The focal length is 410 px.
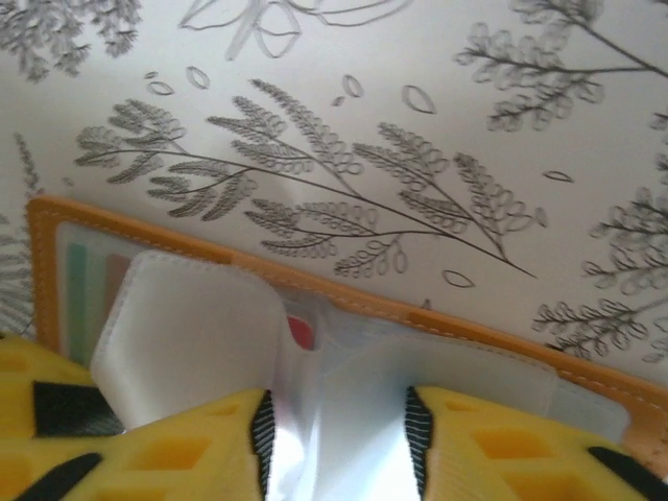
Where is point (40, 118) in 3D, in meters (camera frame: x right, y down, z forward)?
(-0.076, -0.034, 0.103)

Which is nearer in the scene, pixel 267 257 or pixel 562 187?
pixel 562 187

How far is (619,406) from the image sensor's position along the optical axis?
84 millimetres

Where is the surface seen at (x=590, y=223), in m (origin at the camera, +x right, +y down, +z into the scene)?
(0.047, -0.005, 0.075)

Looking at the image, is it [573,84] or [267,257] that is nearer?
[573,84]

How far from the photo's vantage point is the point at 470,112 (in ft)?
0.25

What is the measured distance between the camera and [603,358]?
8.2cm

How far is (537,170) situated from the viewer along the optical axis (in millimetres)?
75

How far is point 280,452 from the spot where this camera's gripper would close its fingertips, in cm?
2.1

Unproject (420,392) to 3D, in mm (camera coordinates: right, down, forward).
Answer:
(17, 30, 85)

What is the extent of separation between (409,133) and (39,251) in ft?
0.35

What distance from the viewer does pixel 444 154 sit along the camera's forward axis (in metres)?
0.08

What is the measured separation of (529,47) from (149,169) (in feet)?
0.28

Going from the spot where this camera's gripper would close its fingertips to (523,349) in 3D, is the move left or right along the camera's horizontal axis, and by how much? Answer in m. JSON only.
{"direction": "right", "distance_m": 0.038}

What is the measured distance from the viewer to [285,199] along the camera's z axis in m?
0.09

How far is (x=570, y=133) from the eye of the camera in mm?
72

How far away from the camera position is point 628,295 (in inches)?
3.04

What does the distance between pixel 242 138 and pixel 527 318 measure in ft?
0.24

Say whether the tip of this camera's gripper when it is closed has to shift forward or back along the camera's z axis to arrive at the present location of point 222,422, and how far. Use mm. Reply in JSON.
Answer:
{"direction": "back", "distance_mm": 21}

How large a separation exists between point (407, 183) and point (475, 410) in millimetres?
46

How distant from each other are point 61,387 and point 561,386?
0.12 metres

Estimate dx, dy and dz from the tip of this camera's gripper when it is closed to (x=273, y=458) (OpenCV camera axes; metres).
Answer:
(-0.017, 0.016, 0.007)

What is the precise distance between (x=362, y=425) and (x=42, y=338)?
0.10m

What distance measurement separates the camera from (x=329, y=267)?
0.306ft
